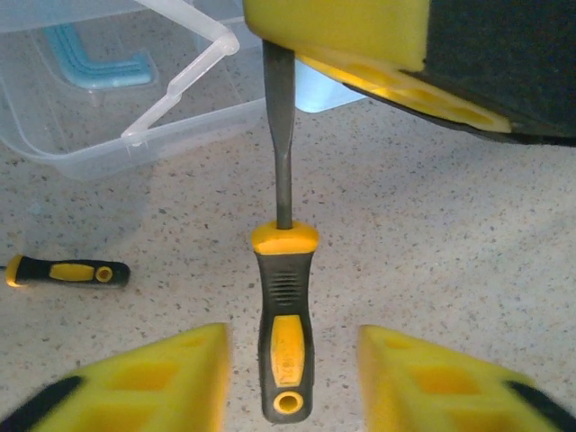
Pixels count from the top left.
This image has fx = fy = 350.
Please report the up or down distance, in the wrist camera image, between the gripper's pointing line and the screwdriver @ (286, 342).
0.5 cm up
